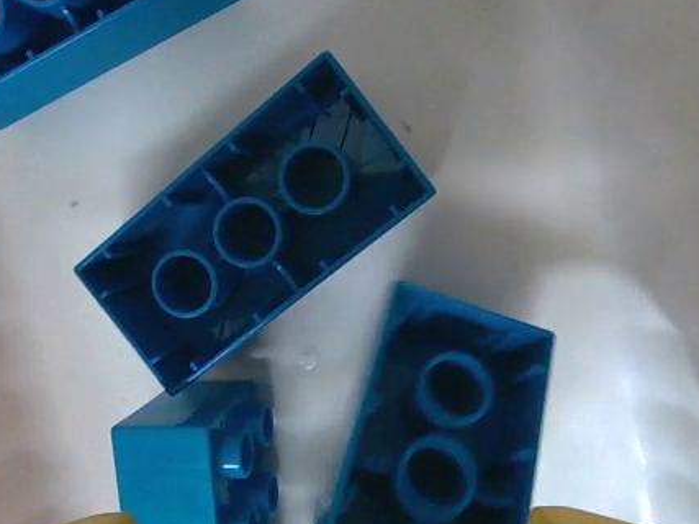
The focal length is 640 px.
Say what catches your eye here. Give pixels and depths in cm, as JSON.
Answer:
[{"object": "white bin", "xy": [649, 149], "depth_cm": 13.0}]

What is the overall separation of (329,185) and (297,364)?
43mm

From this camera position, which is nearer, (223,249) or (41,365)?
(223,249)

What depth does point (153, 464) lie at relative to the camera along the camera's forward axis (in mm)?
114

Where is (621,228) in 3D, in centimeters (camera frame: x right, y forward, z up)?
(5.4, 13.0, 0.7)

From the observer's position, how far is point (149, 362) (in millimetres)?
121

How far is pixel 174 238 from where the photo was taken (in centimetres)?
12.8

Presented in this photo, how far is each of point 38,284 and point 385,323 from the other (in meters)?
0.081

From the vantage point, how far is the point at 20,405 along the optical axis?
0.478 ft

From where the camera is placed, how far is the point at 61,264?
0.145 metres

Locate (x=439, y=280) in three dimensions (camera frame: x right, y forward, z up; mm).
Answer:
(19, 136, -4)

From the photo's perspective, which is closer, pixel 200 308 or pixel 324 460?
pixel 200 308

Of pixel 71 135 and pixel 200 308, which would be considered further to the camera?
pixel 71 135

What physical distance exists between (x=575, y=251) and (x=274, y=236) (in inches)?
2.42

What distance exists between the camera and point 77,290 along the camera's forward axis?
0.146m

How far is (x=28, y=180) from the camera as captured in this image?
143mm

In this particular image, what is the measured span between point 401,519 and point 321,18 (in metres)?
0.102

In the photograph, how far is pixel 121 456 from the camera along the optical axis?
11.5 centimetres
